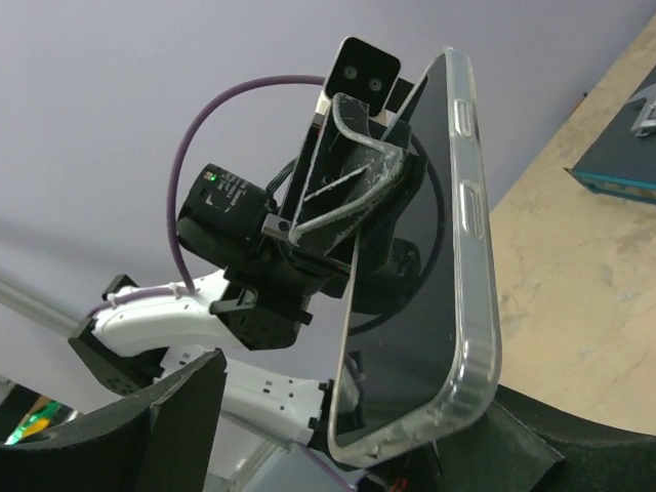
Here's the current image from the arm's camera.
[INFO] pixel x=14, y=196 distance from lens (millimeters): 710
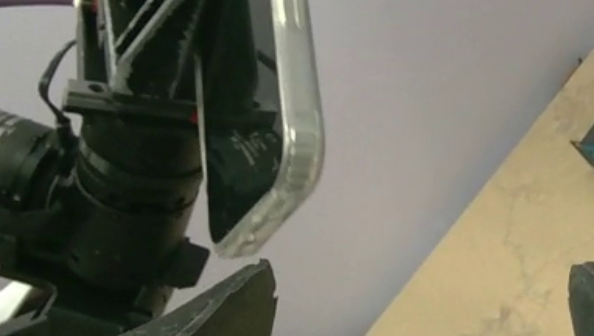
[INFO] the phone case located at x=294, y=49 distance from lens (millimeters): 182
